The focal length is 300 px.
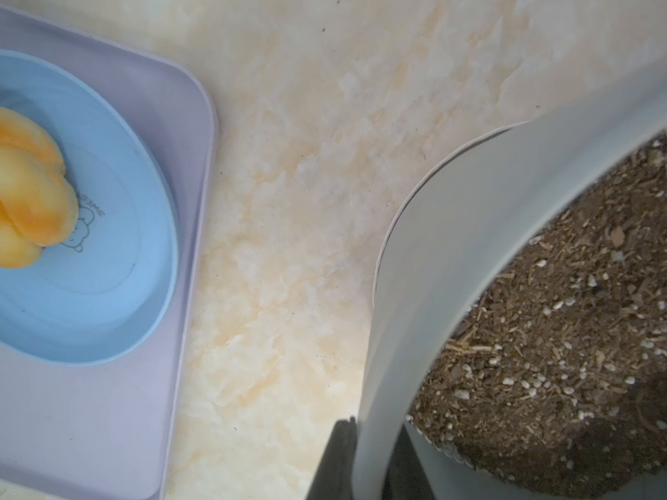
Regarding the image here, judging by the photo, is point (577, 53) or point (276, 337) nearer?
point (577, 53)

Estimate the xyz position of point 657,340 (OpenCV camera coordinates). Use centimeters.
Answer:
(14.0, 3.6, 11.6)

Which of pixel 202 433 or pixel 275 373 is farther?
pixel 202 433

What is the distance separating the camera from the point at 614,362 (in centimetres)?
12.1

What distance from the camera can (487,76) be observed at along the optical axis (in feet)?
0.593

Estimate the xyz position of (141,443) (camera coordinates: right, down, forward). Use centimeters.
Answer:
(-17.6, 16.7, 28.5)

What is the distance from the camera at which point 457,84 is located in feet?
0.604

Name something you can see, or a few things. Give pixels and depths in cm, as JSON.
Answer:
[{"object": "lilac tray", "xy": [63, 415], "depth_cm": 28.7}]

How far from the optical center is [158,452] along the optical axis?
286 mm

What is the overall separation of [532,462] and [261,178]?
8.53 inches

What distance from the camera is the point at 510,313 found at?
0.415ft

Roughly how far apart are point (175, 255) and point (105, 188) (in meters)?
0.073

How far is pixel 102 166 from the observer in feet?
0.730

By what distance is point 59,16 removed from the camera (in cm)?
20.7

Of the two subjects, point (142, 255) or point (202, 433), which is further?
point (202, 433)

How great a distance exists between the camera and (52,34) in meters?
0.209

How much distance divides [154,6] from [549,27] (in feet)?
0.796

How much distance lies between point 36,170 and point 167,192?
0.078m
